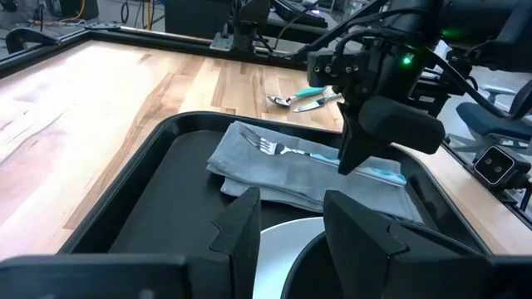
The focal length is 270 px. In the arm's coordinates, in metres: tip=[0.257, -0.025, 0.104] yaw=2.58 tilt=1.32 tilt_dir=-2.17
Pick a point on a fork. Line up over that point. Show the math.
Fork: at (272, 149)
Spot straight below the gripper: below the image
Gap right in the image ~ 0.014 m
Gap up in the image ~ 0.216 m
Image right, in the arm's axes = (cos(yaw), sin(yaw)) = (cos(2.58), sin(2.58)) = (-0.846, 0.533)
Image up, in the arm's axes = (-sin(yaw), cos(yaw)) = (-0.533, -0.846)
Move = gap right * image right + gap up * image up = 0.014 * (-0.846, 0.533) + 0.216 * (-0.533, -0.846) = (-0.127, -0.175) m
Target = tip + move = (0.257, -0.025) + (-0.127, -0.175) = (0.130, -0.200) m
Length of the move = sqrt((-0.127)**2 + (-0.175)**2) = 0.216 m
Lined up before moving (within 0.02 m)? 0.216 >= 0.02, so no
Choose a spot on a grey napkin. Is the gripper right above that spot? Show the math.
Grey napkin: at (293, 178)
Spot straight below the gripper: below the image
Gap right in the image ~ 0.039 m
Gap up in the image ~ 0.162 m
Image right, in the arm's axes = (cos(yaw), sin(yaw)) = (cos(2.58), sin(2.58)) = (-0.846, 0.533)
Image up, in the arm's axes = (-sin(yaw), cos(yaw)) = (-0.533, -0.846)
Move = gap right * image right + gap up * image up = 0.039 * (-0.846, 0.533) + 0.162 * (-0.533, -0.846) = (-0.119, -0.116) m
Target = tip + move = (0.257, -0.025) + (-0.119, -0.116) = (0.138, -0.141) m
Length of the move = sqrt((-0.119)**2 + (-0.116)**2) = 0.166 m
Lined up (within 0.02 m)? 0.166 >= 0.02, so no
